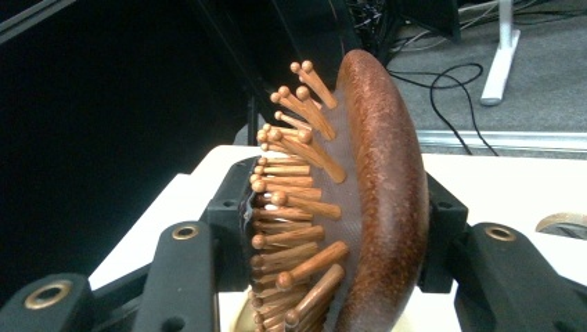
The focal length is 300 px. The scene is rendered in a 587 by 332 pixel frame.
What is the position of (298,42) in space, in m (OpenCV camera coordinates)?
(0.024, -0.552, 1.341)

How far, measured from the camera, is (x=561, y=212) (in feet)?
0.819

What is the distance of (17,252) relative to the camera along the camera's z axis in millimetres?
908

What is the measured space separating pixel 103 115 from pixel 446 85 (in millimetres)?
1407

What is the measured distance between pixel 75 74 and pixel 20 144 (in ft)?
0.882

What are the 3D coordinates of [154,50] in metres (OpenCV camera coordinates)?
(-0.535, -0.445, 1.154)

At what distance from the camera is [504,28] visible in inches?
50.35

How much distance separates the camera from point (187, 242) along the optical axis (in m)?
0.068

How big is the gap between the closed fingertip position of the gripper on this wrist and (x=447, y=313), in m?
0.185

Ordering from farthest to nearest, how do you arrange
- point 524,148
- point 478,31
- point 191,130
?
1. point 478,31
2. point 191,130
3. point 524,148

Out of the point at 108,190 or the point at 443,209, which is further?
the point at 108,190

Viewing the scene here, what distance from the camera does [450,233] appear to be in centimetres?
7.6

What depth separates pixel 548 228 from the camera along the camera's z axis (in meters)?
0.238

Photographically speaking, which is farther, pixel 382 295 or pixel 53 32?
pixel 53 32

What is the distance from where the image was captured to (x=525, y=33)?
1.368 meters

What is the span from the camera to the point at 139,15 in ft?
3.601

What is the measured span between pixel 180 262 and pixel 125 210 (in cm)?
123.7

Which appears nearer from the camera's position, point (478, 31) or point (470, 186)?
point (470, 186)

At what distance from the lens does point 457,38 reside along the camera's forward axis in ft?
4.913

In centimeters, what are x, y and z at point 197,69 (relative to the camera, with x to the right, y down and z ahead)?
(-41.6, -41.7, 130.6)

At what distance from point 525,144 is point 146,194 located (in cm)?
138.3

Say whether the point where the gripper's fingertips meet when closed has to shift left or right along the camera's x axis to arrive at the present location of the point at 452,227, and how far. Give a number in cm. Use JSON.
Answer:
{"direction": "right", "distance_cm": 3.1}

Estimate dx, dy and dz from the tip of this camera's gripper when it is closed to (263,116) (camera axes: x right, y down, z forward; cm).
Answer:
(-15.7, -25.3, 141.0)

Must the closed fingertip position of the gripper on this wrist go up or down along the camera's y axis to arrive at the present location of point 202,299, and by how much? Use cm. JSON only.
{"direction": "down", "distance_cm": 1.7}

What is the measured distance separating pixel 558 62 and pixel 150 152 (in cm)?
164.2

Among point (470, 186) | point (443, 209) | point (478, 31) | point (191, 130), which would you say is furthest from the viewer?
point (478, 31)

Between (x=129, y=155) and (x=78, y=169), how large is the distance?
0.170 meters
